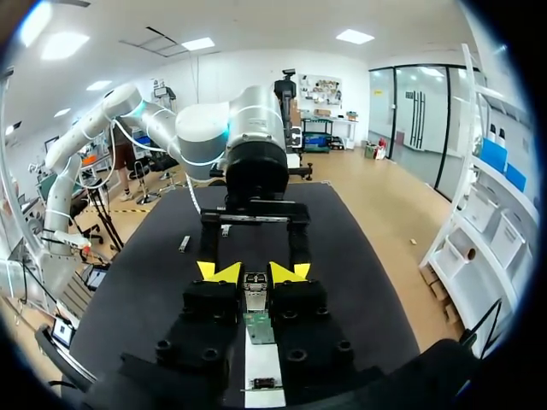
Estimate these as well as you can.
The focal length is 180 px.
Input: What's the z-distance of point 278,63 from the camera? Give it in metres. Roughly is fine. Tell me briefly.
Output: Somewhere near 3.0 m.
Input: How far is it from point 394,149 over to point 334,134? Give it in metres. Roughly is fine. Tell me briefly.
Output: Approximately 1.5 m.
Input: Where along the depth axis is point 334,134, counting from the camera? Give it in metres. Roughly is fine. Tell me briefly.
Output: Looks like 3.8 m.
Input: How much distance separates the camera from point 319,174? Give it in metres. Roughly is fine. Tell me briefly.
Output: Roughly 2.6 m.
